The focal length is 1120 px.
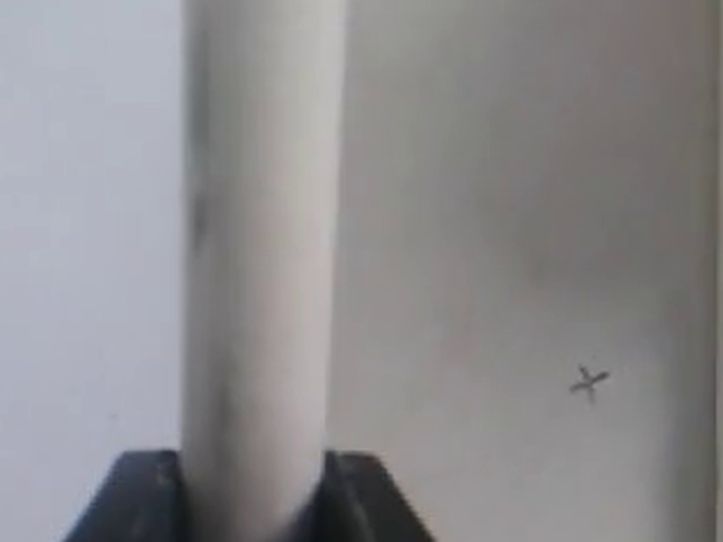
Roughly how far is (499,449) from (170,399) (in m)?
0.079

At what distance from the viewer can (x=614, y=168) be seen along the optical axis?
279 millimetres

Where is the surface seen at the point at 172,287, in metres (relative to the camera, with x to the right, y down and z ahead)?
(-0.046, 0.004, 0.271)

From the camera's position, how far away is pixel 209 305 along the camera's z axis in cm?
9.3

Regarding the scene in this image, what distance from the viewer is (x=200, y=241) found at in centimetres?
9.2

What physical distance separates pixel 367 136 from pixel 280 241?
0.188 m

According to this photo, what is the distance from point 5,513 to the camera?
267mm

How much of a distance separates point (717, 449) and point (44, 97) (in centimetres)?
18.2

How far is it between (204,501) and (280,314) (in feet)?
0.064

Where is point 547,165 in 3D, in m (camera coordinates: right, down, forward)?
(0.045, -0.026, 0.278)

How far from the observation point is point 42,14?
0.274 m

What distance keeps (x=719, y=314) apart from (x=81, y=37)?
0.551 ft

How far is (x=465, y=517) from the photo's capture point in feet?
0.893

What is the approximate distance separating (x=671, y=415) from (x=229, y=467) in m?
0.198

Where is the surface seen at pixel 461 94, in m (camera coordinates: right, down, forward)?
(0.024, -0.043, 0.278)

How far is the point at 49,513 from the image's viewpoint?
267mm

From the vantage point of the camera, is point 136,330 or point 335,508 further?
point 136,330

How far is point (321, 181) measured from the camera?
91 millimetres

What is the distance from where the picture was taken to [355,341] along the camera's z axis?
273 mm

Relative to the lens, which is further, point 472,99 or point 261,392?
point 472,99

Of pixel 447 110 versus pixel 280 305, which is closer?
pixel 280 305
